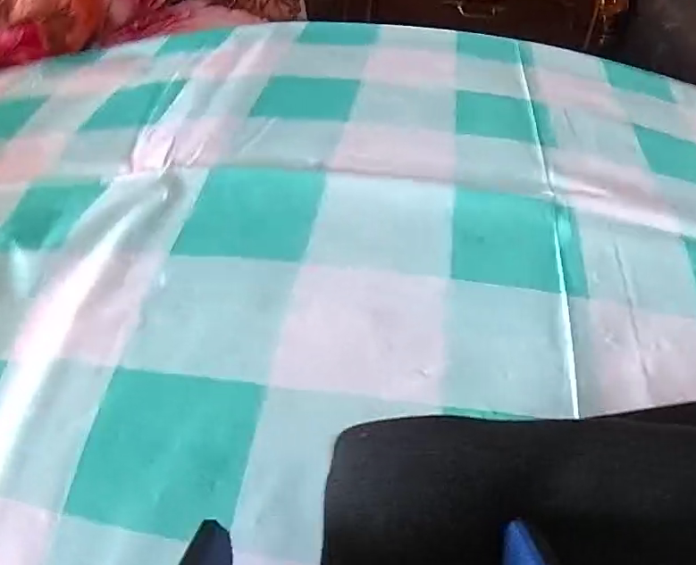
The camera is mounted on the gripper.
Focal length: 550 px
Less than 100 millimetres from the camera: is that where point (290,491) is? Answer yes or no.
no
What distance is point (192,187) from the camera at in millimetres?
approx. 255 millimetres
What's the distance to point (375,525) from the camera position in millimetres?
approx. 109 millimetres
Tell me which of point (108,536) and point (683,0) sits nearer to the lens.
point (108,536)
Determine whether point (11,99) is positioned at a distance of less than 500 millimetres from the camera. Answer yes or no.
yes
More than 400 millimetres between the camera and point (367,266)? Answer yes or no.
no
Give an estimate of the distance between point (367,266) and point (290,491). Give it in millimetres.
approx. 95 millimetres
